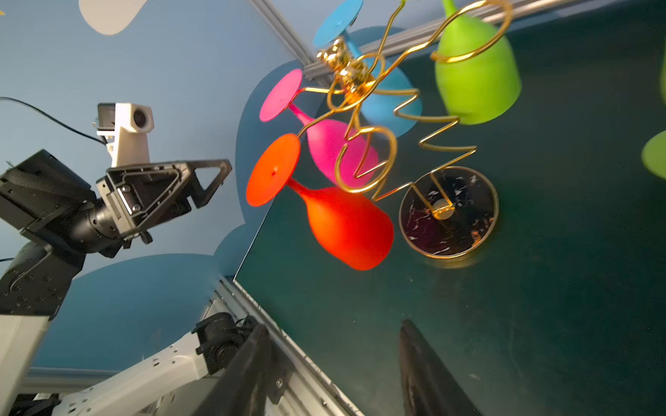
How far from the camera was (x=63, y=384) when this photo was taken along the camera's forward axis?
59.1 cm

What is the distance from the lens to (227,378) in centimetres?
7.1

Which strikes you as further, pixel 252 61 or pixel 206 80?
pixel 252 61

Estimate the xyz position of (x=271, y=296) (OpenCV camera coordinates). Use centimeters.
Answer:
(-15.3, 19.9, 63.8)

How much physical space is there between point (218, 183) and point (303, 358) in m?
0.363

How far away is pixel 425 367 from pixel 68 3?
825 millimetres

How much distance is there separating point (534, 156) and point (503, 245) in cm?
14.0

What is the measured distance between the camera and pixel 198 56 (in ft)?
2.154

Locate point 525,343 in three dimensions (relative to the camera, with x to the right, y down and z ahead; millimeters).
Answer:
(231, 151, 322)

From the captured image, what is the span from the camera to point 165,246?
69.8cm

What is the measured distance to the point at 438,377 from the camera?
0.240 ft

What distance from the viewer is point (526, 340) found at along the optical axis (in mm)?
323

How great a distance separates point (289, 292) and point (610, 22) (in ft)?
2.424

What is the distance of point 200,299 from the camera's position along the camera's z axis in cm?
79.3

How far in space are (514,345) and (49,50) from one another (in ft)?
3.044

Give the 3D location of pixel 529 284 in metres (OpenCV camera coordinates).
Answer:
(0.252, 0.091, 0.340)

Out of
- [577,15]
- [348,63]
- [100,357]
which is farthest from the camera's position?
[100,357]

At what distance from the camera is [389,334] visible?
42.5 centimetres

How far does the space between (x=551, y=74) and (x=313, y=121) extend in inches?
16.29

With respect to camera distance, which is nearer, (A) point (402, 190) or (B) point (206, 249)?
(A) point (402, 190)

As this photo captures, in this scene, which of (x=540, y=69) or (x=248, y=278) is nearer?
(x=540, y=69)

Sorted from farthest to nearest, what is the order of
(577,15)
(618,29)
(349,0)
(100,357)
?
(100,357), (577,15), (618,29), (349,0)

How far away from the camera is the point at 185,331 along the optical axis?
78.1 centimetres
